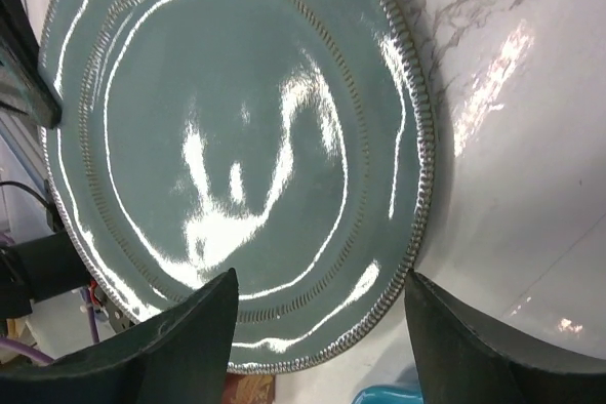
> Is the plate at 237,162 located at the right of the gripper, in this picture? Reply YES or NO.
NO
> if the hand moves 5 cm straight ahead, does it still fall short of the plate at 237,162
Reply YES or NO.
YES
